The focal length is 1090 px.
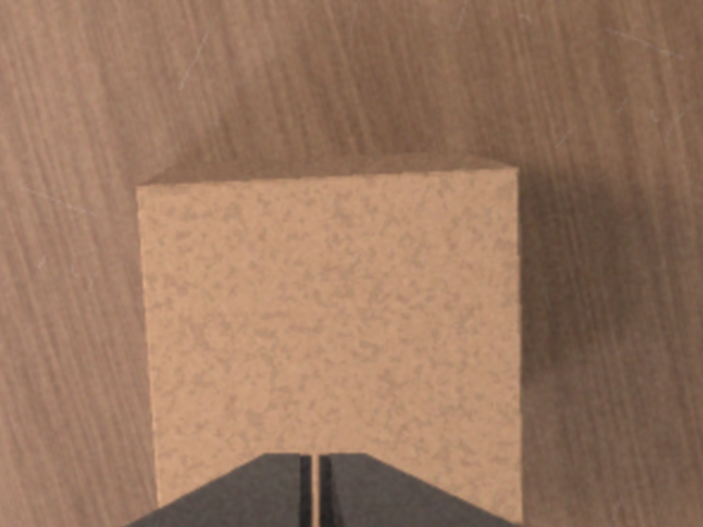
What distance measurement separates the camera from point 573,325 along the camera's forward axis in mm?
337

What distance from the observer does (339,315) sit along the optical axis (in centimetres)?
24.7

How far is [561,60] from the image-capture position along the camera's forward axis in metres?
0.324

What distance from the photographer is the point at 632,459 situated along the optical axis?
1.129 feet

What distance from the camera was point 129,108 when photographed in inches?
12.57

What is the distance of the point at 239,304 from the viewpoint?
9.67 inches

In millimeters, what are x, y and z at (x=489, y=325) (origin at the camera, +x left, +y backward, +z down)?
(-31, -249, 14)

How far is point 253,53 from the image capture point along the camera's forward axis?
0.319 meters

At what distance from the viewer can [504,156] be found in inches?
12.90
